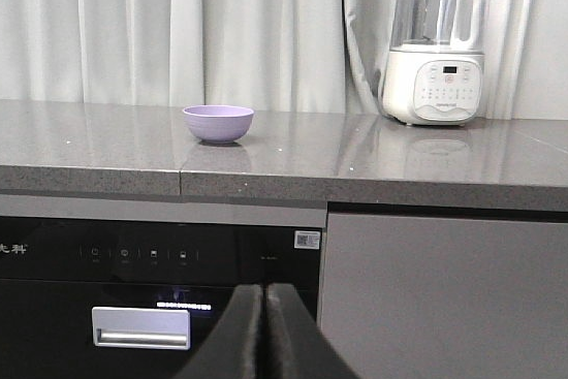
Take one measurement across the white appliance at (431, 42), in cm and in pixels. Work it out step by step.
True size ~ 21.8 cm
Edges: (391, 39), (482, 46)
Size in pixels = sqrt((482 - 391)**2 + (46 - 39)**2) = 91 px
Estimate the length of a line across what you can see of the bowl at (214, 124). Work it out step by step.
True size ~ 11.5 cm
Edges: (187, 124), (250, 124)
Size in pixels = 250 - 187 = 63 px
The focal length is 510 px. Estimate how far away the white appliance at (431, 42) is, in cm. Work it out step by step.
Depth = focal length * true size / size in pixels = 510 * 21.8 / 91 = 122.2 cm
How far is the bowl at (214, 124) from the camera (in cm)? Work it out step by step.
Depth = focal length * true size / size in pixels = 510 * 11.5 / 63 = 93.1 cm
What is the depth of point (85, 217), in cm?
81.4
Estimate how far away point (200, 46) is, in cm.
133.4
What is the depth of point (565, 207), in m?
0.770
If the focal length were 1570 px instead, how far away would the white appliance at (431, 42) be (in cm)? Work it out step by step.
Depth = focal length * true size / size in pixels = 1570 * 21.8 / 91 = 376.1 cm
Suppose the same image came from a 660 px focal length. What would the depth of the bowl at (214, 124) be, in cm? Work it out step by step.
Depth = focal length * true size / size in pixels = 660 * 11.5 / 63 = 120.5 cm
